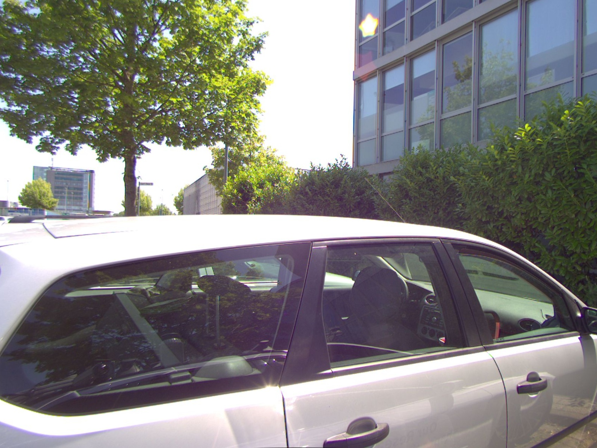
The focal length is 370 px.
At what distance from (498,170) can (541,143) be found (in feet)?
1.96

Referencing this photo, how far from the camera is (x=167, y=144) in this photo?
485 inches

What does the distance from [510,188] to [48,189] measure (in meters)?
88.3

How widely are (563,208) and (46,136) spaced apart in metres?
11.6

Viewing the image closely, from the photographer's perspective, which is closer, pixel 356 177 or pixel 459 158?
pixel 459 158

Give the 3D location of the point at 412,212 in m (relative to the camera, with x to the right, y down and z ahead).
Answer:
(2.23, -0.21, 7.21)

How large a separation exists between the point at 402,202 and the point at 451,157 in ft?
4.09

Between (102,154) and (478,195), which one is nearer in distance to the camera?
(478,195)

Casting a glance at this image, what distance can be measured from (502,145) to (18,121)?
1067 cm

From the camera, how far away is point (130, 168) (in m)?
9.15

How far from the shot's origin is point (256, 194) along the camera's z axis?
40.7 ft

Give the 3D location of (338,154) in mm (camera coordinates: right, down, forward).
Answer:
(1173, -1963, 10778)

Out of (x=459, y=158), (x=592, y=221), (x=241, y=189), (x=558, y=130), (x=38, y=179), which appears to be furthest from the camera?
(x=38, y=179)

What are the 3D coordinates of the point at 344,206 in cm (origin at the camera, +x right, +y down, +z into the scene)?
(111, -42, 890)

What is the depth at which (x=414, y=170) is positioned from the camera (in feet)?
24.9

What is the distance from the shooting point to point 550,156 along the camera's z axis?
4.81 meters

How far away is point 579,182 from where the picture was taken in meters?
4.49

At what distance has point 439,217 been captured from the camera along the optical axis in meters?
7.07

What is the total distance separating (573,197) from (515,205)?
681 millimetres

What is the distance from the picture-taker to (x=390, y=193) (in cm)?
778

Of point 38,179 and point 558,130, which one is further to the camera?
point 38,179

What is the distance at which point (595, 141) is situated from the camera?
4408 millimetres

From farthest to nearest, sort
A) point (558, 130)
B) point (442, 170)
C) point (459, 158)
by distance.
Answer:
1. point (442, 170)
2. point (459, 158)
3. point (558, 130)
